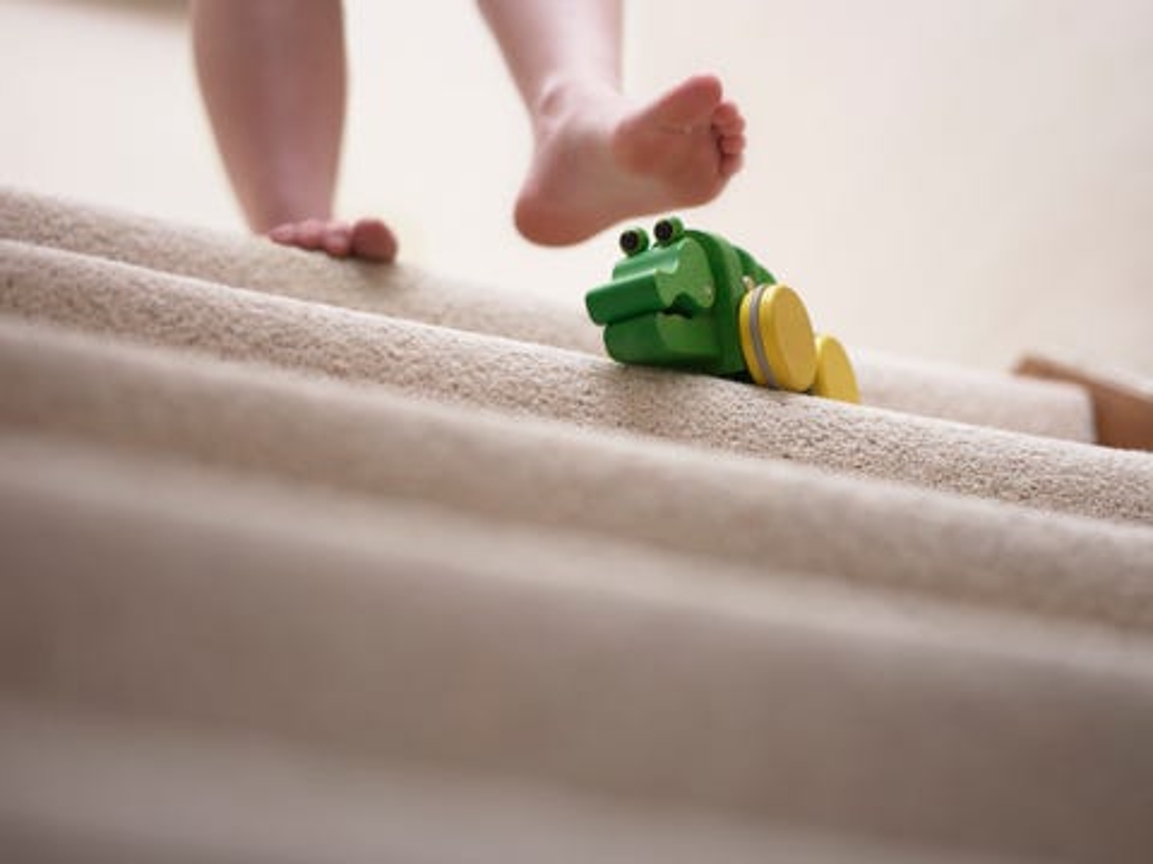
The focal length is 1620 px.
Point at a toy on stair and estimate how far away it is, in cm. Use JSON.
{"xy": [714, 315], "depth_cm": 87.7}
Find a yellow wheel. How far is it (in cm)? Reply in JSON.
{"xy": [777, 339], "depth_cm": 86.1}
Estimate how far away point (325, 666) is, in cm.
59.3
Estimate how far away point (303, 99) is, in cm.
109.5
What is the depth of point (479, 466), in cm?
64.8
